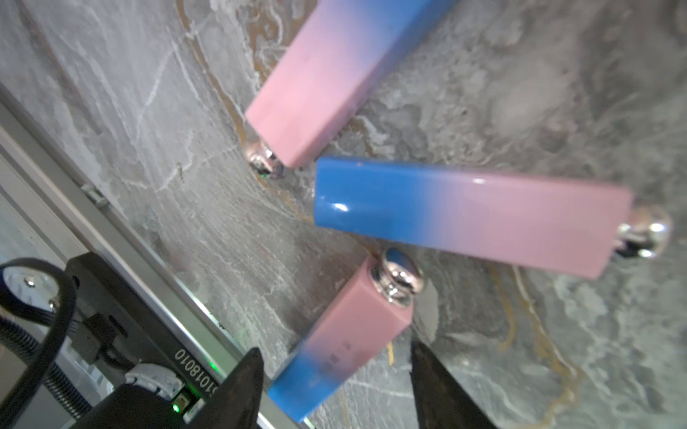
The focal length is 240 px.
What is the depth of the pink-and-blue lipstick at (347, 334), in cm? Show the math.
True size ~ 2.1 cm
Edges: (322, 315), (374, 356)
Apparent size = sqrt((374 - 322)**2 + (356 - 315)**2) = 66 px
Depth = focal length * true size / apparent size = 240 * 2.1 / 66 = 7.6 cm
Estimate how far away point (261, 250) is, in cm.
10.2
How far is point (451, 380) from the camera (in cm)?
7.3
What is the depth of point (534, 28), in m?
0.06
